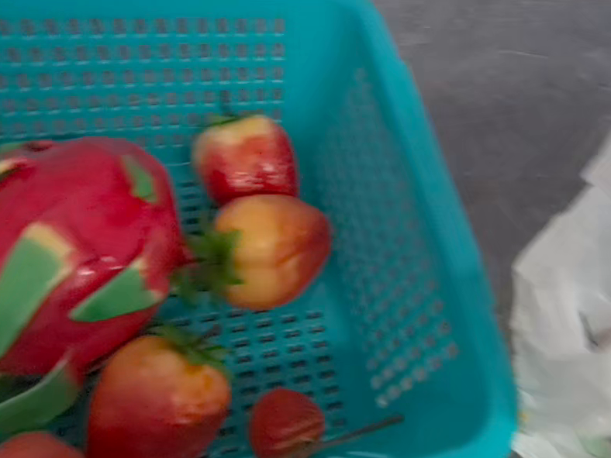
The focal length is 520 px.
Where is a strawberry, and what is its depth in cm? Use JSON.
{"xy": [243, 150], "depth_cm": 30.4}
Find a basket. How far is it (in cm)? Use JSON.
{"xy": [73, 53], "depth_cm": 27.6}
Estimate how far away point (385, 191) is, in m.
0.28
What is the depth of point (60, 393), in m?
0.23
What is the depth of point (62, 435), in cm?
26.6
